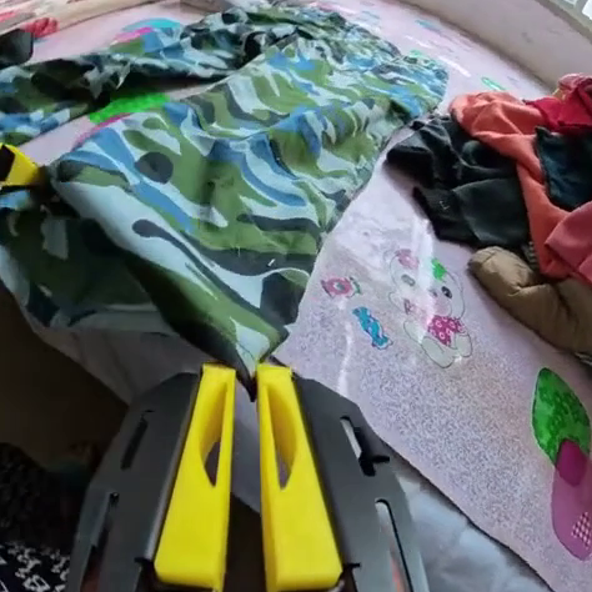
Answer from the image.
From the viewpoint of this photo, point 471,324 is 52 centimetres away.
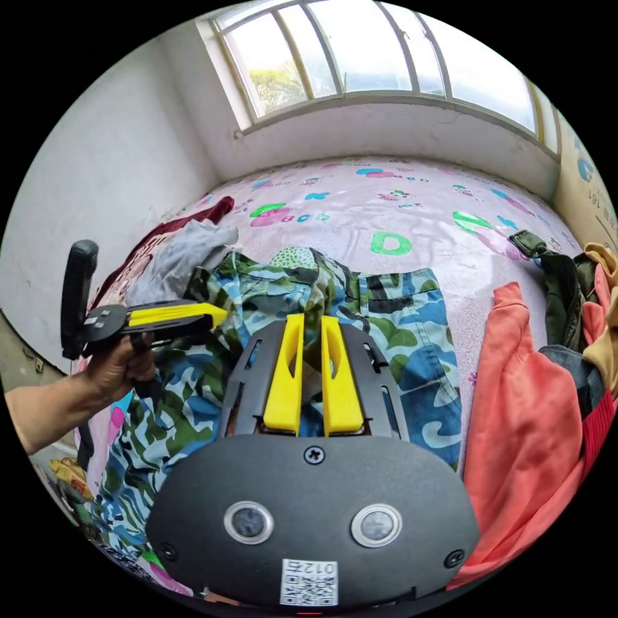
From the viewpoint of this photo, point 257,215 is 78 centimetres away.
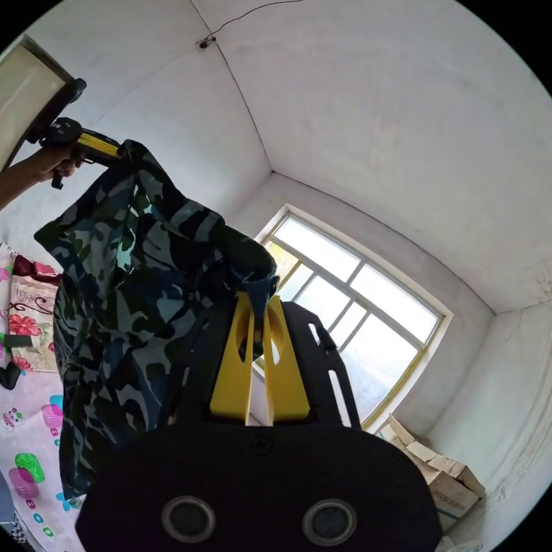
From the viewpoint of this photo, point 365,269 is 294 centimetres away.
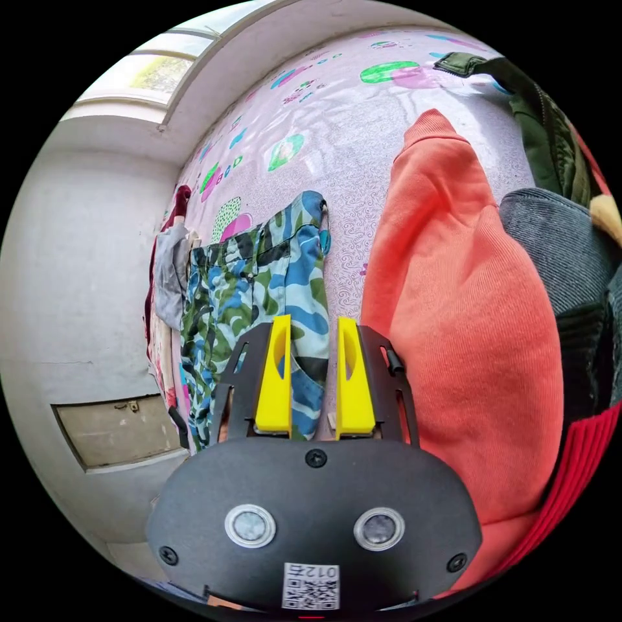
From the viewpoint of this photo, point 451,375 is 8 centimetres away.
